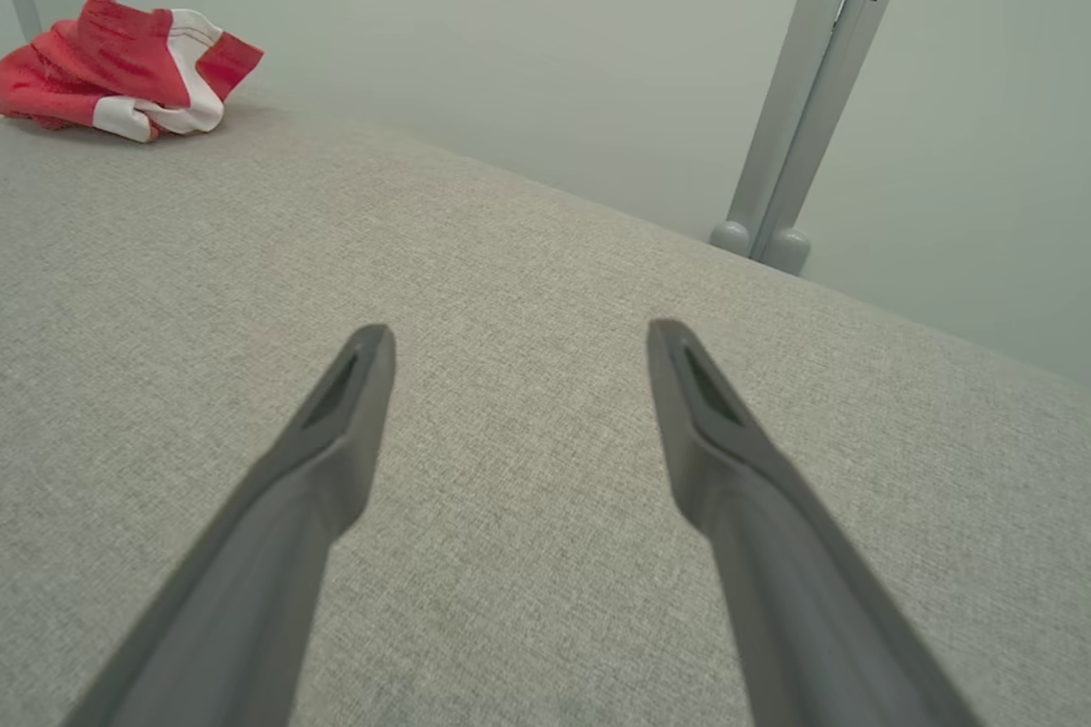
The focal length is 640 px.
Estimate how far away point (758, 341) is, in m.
0.30
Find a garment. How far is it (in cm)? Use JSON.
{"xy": [130, 73], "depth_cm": 38.5}
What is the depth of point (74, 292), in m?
0.29
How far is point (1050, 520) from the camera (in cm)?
22.9
